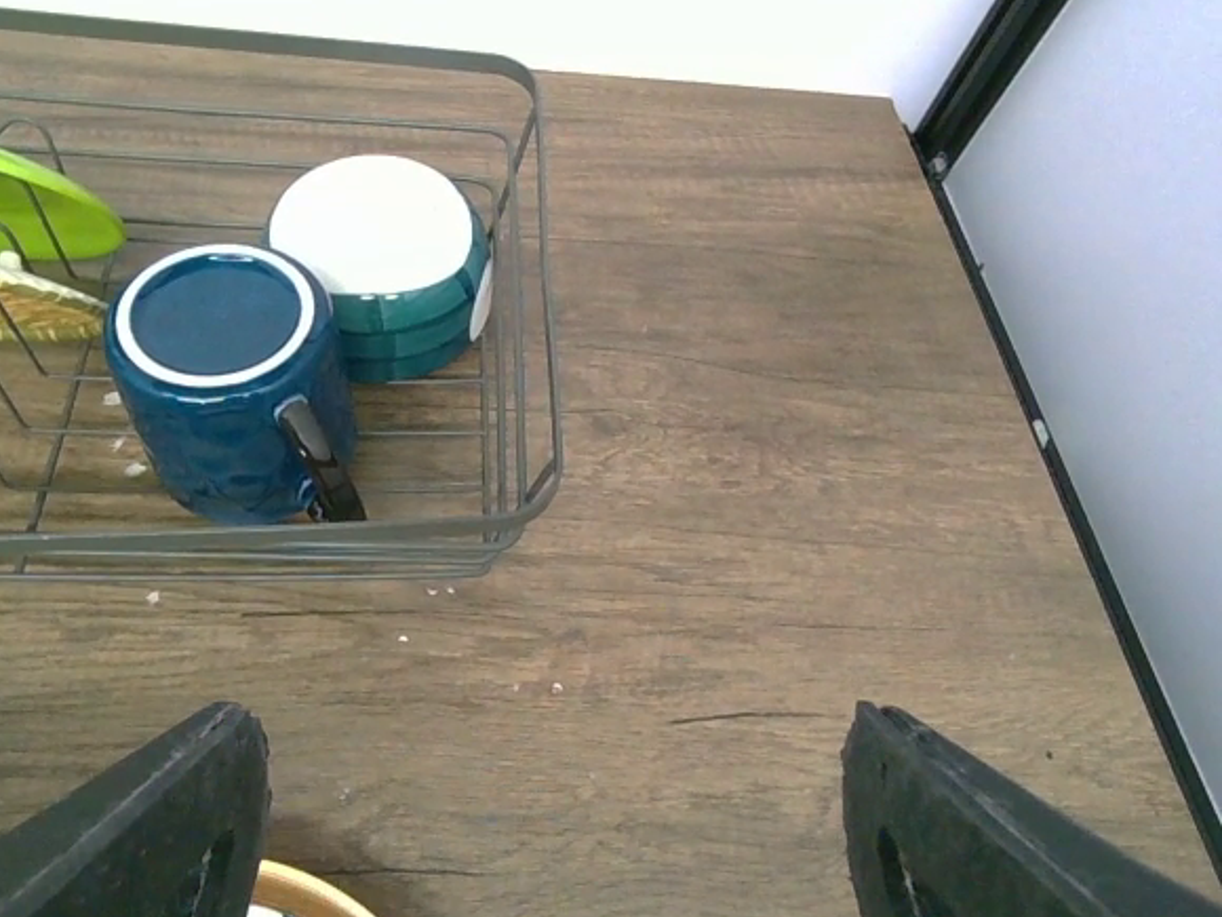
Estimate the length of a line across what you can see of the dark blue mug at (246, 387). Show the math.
Real span ~ 7.9 cm
Endpoints: (128, 407), (342, 372)
Span in pixels = sqrt((342 - 128)**2 + (407 - 372)**2) = 217 px
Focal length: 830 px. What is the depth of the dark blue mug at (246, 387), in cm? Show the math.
Distance from the camera = focal length * real span / span in pixels = 830 * 7.9 / 217 = 30.2 cm
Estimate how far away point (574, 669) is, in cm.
36.3
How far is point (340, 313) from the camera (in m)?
0.363
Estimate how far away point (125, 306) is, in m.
0.298
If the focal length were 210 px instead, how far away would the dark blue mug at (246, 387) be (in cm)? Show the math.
Distance from the camera = focal length * real span / span in pixels = 210 * 7.9 / 217 = 7.6 cm
